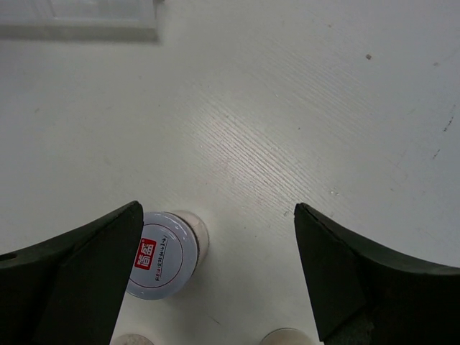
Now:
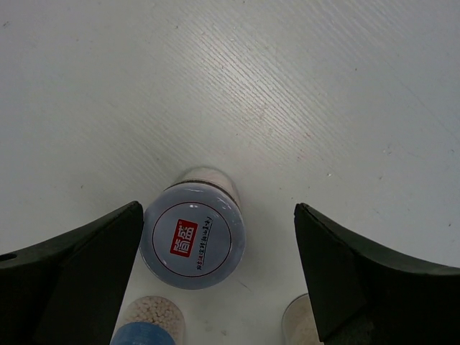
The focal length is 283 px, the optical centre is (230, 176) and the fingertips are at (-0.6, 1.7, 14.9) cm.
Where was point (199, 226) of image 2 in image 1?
[158, 243]
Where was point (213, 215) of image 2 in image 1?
[169, 234]
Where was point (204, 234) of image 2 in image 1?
[161, 250]
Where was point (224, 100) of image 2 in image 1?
[195, 156]
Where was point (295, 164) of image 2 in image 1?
[256, 207]
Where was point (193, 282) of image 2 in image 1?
[153, 292]
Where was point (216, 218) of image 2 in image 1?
[171, 237]
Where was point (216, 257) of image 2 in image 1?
[171, 270]
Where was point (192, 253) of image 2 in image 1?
[152, 266]
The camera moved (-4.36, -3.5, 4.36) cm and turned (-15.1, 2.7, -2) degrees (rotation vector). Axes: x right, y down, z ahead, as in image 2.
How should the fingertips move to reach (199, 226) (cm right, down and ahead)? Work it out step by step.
In image 1: (158, 243)
Lens distortion: small
Corrected for the turn = (158, 243) rotated by (15.1, -2.7, 2) degrees = (145, 165)
Parallax in y = 165 - 226 = -61 px
Pixels from centre = 165 - 176 = -11 px
Depth = (focal length · move down - pixels from centre · move ahead) / parallax = (283 · (-3.5) - (-11) · 4.36) / (-61) = (-990.5 - (-47.96)) / (-61) = -942.54 / (-61) = 15.5 cm
Right of the camera = (x - centre x) · depth / focal length = (199 - 230) · 15.5 / 283 = -1.7 cm
Down from the camera = (y - centre y) · depth / focal length = (226 - 176) · 15.5 / 283 = 2.7 cm
Offset = (right, down, depth) - fingertips = (-1.7, 2.7, 15.5) - (-0.6, 1.7, 14.9) = (-1.1, 1.0, 0.6) cm
Would closing now pinch that exact spot? maybe
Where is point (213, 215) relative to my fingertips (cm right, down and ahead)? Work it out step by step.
In image 1: (169, 234)
Lens distortion: small
Corrected for the turn = (169, 234) rotated by (15.1, -2.7, 2) degrees = (155, 156)
Parallax in y = 156 - 215 = -59 px
Pixels from centre = 156 - 176 = -20 px
Depth = (focal length · move down - pixels from centre · move ahead) / parallax = (283 · (-3.5) - (-20) · 4.36) / (-59) = (-990.5 - (-87.2)) / (-59) = -903.3 / (-59) = 15.3 cm
Right of the camera = (x - centre x) · depth / focal length = (213 - 230) · 15.3 / 283 = -0.9 cm
Down from the camera = (y - centre y) · depth / focal length = (215 - 176) · 15.3 / 283 = 2.1 cm
Offset = (right, down, depth) - fingertips = (-0.9, 2.1, 15.3) - (-0.6, 1.7, 14.9) = (-0.3, 0.4, 0.4) cm
Would closing now pinch that exact spot? yes
